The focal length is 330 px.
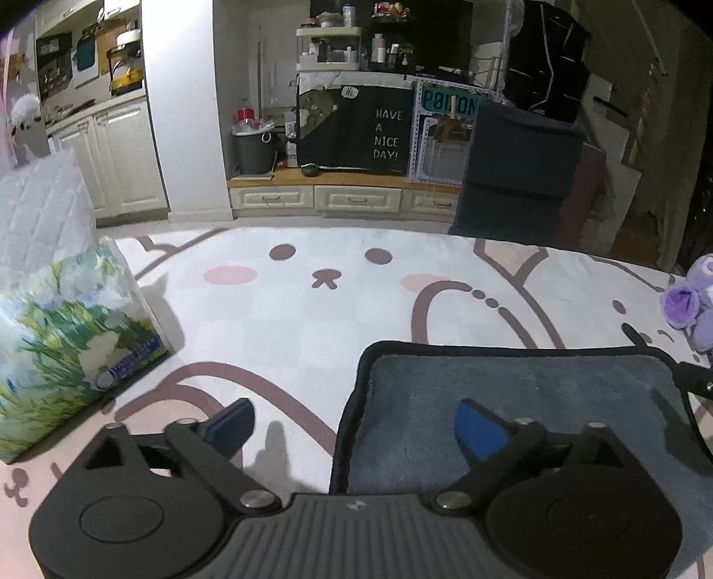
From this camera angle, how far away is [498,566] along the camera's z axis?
40 millimetres

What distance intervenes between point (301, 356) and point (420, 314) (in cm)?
9.4

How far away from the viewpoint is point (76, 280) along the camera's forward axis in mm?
147

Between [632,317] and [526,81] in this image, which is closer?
[632,317]

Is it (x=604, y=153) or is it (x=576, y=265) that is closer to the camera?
(x=576, y=265)

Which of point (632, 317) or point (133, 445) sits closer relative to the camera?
point (133, 445)

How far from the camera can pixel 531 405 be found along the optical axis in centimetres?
18.2

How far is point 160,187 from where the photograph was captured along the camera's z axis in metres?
1.69

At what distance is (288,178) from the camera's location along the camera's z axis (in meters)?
1.70

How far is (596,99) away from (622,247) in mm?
1163

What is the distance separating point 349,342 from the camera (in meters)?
0.22

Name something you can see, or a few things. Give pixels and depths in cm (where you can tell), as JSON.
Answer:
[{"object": "black hem", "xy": [512, 352], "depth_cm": 21.5}, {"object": "floral tissue pack", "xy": [58, 338]}, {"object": "quilted white box", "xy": [39, 213]}]

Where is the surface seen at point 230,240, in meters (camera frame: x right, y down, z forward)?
(-0.126, -0.085, 0.311)

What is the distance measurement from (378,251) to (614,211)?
232.1 centimetres

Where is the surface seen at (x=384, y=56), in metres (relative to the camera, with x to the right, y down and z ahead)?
(0.146, -1.368, 1.276)

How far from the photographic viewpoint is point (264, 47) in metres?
1.45

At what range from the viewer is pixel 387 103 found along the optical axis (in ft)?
4.75

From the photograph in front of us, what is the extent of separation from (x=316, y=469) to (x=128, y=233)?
228.8 centimetres
